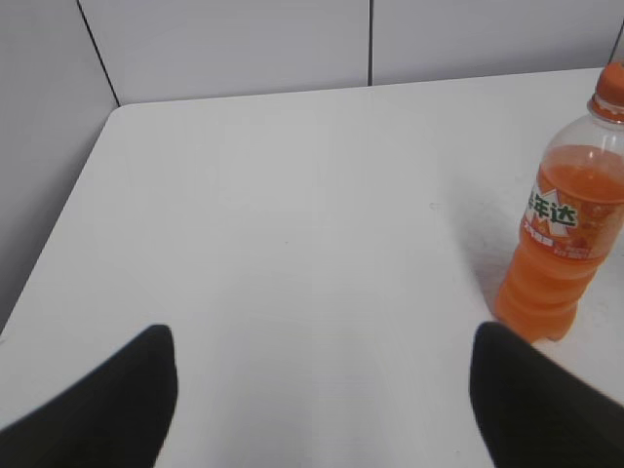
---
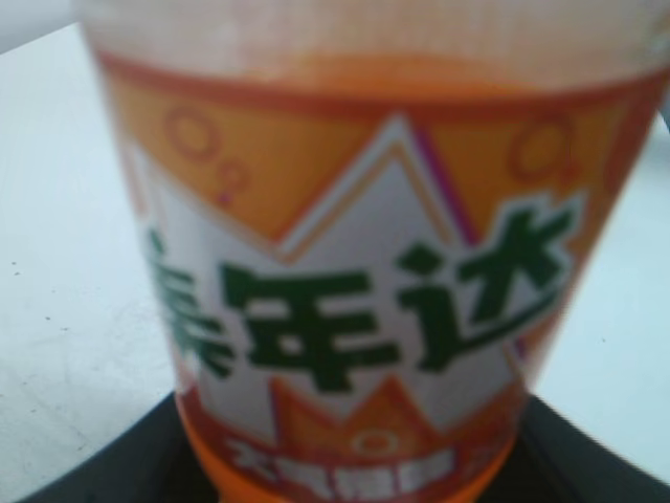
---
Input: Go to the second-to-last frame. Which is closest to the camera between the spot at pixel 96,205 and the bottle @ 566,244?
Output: The bottle @ 566,244
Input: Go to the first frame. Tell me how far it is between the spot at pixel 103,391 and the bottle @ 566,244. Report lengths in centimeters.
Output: Roughly 33 cm
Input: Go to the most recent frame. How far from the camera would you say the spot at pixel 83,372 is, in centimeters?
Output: Roughly 22 cm
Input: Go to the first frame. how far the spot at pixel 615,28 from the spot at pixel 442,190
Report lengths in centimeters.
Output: Roughly 44 cm
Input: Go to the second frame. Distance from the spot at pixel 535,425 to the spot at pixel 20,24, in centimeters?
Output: Roughly 63 cm
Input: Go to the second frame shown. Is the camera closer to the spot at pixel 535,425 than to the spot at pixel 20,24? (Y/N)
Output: Y
